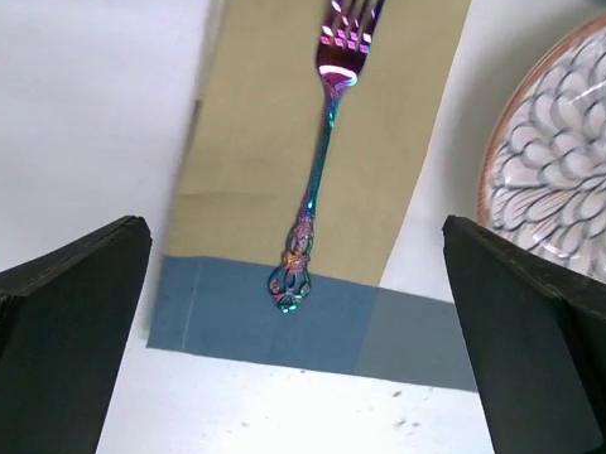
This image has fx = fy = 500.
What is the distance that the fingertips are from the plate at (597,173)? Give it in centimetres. 23.1 centimeters
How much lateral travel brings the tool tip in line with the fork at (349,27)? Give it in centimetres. right: 2.4 centimeters
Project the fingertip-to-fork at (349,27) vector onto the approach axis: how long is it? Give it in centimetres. 13.7 centimeters
